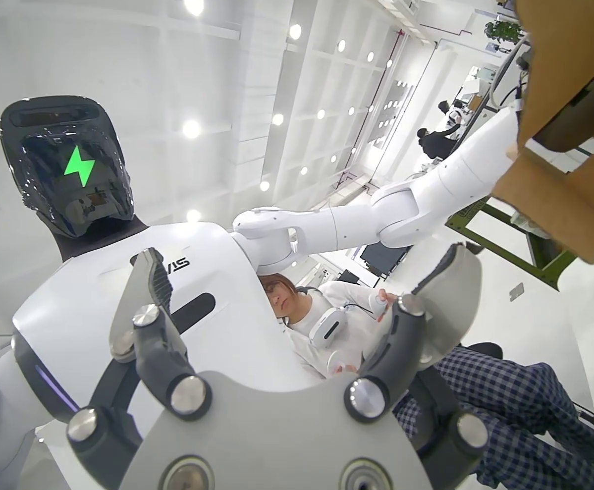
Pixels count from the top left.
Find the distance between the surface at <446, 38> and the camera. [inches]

Roughly 178.5 in from the viewpoint.

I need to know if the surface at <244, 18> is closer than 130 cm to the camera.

nope

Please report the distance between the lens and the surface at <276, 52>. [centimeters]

It's roughly 354.0 cm from the lens.

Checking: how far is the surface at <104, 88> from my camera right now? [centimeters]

The surface at <104, 88> sits about 258.0 cm away.

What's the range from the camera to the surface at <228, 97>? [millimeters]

3674 mm from the camera.

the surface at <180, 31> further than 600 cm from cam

nope

